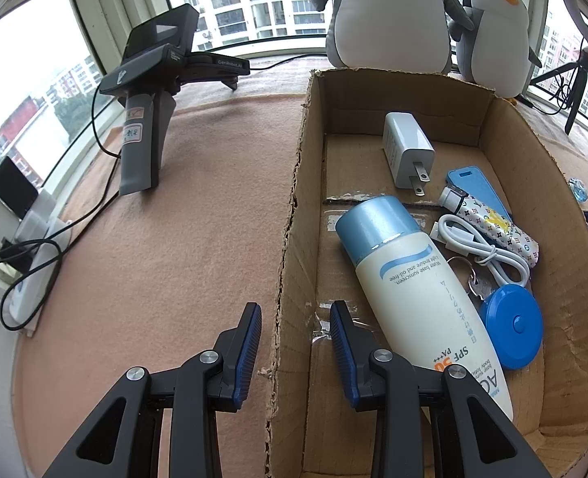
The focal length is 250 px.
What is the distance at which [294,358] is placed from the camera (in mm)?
92

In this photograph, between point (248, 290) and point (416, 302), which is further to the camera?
point (248, 290)

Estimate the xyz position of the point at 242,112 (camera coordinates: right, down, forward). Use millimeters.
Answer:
(-56, -135, 241)

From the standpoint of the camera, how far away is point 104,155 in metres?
0.260

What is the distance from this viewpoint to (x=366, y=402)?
63 mm

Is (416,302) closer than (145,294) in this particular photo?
Yes

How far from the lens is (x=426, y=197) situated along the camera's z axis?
15.7 cm

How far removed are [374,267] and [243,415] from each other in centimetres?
10.2

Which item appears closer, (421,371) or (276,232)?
(421,371)

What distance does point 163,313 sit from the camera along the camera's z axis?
0.140 metres

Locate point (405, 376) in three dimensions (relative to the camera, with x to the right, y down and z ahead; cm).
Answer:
(3.5, 4.3, 6.4)

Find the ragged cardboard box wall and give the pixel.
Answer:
[291, 259]

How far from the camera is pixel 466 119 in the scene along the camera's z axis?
16.1cm

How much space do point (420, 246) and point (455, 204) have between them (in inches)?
2.22

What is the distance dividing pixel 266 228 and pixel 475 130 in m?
0.204

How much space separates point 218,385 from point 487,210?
173mm

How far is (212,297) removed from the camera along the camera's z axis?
143 mm

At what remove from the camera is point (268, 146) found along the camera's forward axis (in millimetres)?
204
